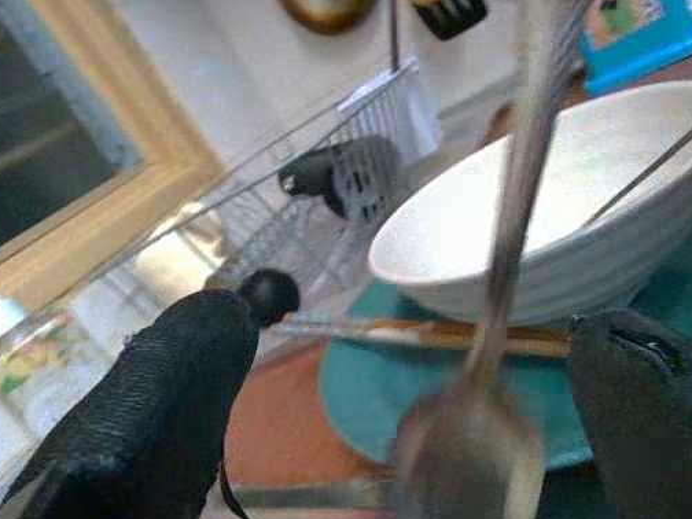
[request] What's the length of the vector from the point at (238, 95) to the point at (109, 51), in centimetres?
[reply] about 18.3 centimetres
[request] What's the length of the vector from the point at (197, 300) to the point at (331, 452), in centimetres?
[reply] about 21.5 centimetres
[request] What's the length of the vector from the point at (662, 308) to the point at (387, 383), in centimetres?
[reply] about 12.7 centimetres
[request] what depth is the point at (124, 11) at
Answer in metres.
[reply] about 0.717 metres
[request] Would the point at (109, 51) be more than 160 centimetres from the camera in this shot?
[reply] no
